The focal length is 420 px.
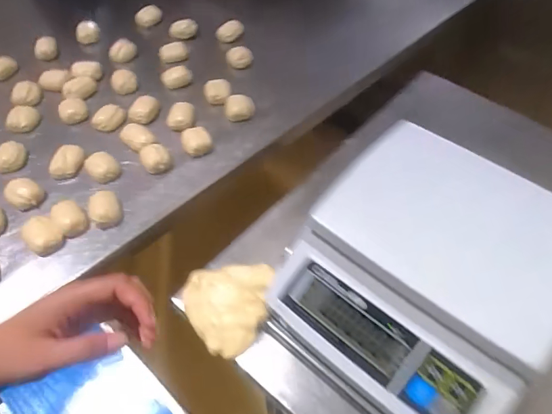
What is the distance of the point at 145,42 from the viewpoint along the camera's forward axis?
105.0cm

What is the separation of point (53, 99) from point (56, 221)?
353 millimetres

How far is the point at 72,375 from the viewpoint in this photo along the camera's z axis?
2.002ft

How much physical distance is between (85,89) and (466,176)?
2.506ft

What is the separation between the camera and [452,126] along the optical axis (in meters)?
0.657

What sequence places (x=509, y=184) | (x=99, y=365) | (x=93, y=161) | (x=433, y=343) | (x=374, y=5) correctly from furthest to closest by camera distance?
(x=374, y=5) → (x=93, y=161) → (x=99, y=365) → (x=509, y=184) → (x=433, y=343)

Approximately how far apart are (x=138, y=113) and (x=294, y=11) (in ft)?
2.316

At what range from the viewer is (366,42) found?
1283 millimetres

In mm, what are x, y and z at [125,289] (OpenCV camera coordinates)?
(-113, 62, 313)

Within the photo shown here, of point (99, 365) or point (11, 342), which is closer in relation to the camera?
point (11, 342)

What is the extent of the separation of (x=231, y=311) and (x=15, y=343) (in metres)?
0.222

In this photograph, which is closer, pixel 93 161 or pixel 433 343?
pixel 433 343

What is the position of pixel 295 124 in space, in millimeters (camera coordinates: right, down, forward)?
(37, -155, 783)

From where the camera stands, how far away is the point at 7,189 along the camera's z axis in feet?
2.174

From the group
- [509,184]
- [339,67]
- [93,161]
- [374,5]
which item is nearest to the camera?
[509,184]

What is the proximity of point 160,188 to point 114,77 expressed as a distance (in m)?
0.297

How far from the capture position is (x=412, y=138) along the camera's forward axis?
443 millimetres

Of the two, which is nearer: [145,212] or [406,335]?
[406,335]

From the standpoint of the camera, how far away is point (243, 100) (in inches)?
31.45

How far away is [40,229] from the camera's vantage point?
0.614 metres

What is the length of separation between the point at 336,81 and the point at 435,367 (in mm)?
1170

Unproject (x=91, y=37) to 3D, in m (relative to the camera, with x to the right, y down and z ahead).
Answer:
(-0.413, -0.380, 0.937)

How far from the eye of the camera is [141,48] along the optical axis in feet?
3.496
